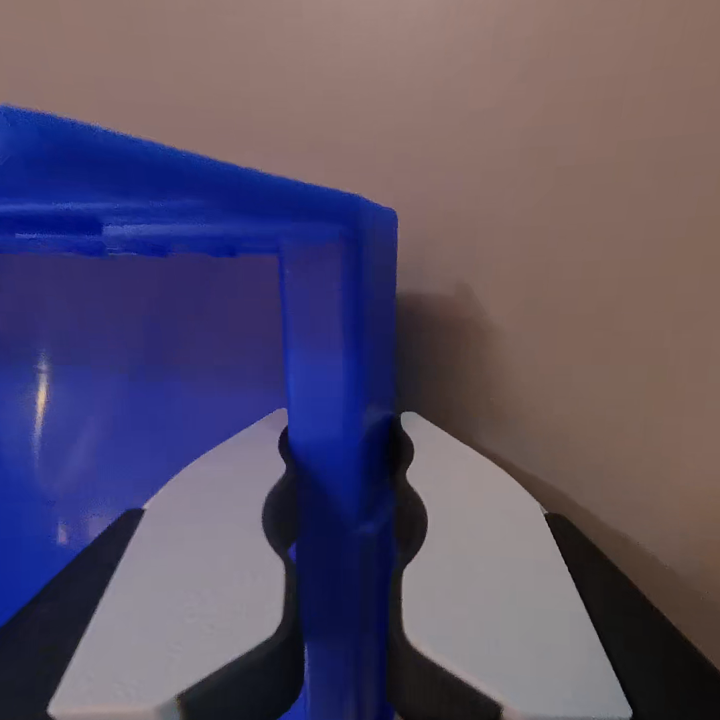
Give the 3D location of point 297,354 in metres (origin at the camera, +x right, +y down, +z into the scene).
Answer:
(-0.012, 0.000, 0.108)

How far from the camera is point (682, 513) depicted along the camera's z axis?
13.3 centimetres

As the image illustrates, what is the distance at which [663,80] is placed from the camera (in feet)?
0.40

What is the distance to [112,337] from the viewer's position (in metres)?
0.18

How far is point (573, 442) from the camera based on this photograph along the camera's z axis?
139 mm

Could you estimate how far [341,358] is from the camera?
0.344 ft

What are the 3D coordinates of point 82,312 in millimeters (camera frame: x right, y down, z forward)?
(-93, -14, 185)

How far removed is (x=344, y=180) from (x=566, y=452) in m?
0.09

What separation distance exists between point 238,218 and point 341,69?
0.225 ft

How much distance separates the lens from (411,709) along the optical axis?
2.60 inches

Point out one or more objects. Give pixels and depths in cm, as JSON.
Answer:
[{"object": "blue bin", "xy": [0, 441], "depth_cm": 21.4}]

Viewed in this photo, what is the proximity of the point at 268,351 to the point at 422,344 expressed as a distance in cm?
4.6

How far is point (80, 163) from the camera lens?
0.224ft

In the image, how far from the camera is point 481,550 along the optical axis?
8.2 cm
